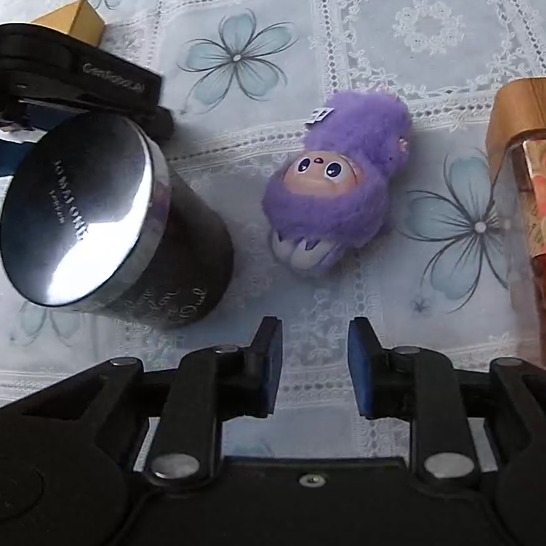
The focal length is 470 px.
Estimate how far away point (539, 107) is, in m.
0.17
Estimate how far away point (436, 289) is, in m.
0.22
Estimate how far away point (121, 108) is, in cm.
19.4
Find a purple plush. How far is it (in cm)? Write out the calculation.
Position in the image: (325, 203)
Opposite edges: (302, 152), (385, 214)
Apparent span = √((385 - 302)² + (214 - 152)²) = 104 px
Physical span ≈ 4.7 cm
Depth = focal length · physical span / apparent span = 470 · 4.7 / 104 = 21.2 cm
